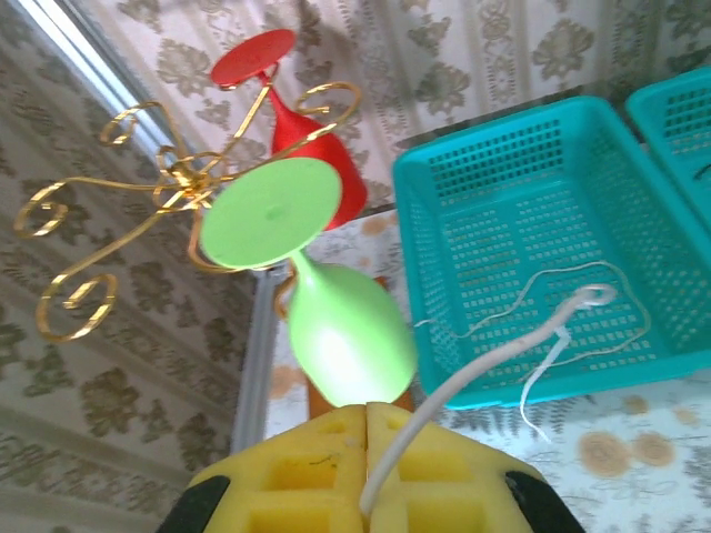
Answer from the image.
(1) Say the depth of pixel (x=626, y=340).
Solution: 43.7 cm.
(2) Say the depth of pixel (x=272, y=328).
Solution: 63.3 cm.
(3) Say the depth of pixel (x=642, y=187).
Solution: 43.0 cm.
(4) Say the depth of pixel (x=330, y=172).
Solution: 21.7 cm.
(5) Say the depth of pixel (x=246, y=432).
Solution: 54.4 cm.
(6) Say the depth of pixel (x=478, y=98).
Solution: 54.6 cm.
